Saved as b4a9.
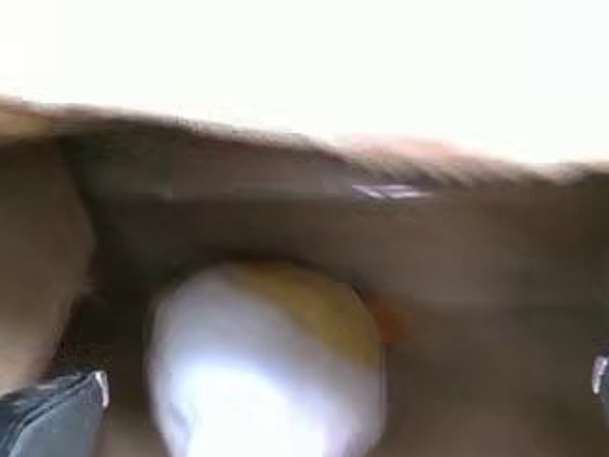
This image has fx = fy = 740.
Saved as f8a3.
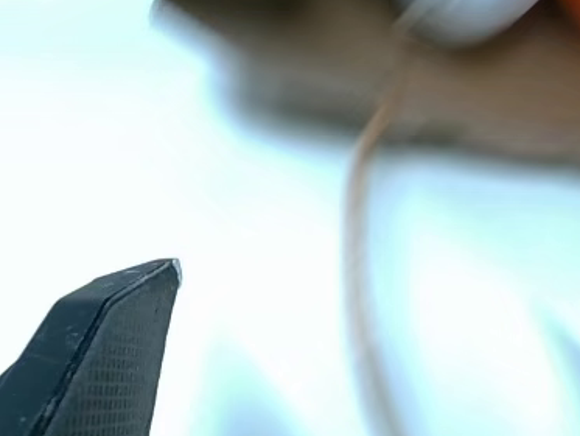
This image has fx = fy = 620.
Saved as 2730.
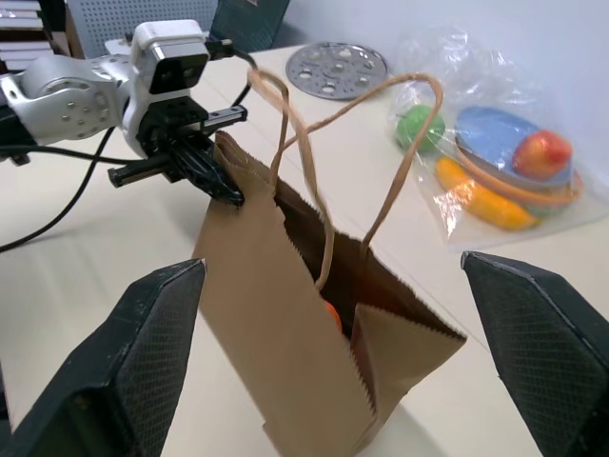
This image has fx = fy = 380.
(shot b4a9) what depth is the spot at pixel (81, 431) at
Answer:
Close to 8.1 centimetres.
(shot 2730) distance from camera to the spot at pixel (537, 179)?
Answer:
Estimated at 51.0 centimetres.
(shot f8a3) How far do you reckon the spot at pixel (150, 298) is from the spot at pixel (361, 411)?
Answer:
The distance is about 6.4 centimetres.
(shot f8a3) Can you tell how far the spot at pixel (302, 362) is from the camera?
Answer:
Roughly 13.9 centimetres from the viewpoint.
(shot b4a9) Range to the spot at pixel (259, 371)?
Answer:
I'd estimate 15.8 centimetres.
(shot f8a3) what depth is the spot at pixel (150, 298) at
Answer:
It's roughly 9.1 centimetres from the lens.
